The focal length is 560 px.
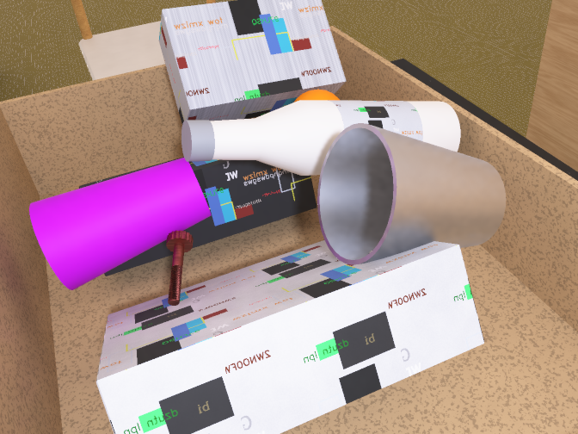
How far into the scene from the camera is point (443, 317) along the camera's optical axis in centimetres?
32.1

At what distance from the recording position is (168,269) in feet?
1.762

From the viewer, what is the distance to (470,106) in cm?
74.9

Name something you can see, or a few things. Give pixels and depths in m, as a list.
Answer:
- cup (115, 220): 0.391 m
- box (284, 341): 0.294 m
- bolt (178, 246): 0.408 m

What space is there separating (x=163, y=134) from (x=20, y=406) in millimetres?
409

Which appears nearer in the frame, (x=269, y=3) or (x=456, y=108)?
(x=456, y=108)

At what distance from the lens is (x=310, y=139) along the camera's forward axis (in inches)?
16.50

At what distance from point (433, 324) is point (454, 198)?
0.259 ft

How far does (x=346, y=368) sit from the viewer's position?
30.5 centimetres

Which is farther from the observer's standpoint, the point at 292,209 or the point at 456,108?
the point at 292,209

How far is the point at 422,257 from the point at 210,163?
0.262 metres

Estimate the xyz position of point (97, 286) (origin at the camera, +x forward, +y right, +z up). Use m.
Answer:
(0.527, -0.179, -0.065)

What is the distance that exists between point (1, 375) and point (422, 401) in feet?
0.897

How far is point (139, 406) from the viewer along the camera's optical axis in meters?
0.275

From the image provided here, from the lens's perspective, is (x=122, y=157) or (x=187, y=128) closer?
(x=187, y=128)

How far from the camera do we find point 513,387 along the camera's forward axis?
1.311 feet

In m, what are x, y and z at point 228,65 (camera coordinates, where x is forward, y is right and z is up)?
(0.533, -0.058, 0.145)

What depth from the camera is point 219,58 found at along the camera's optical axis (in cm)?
53.2
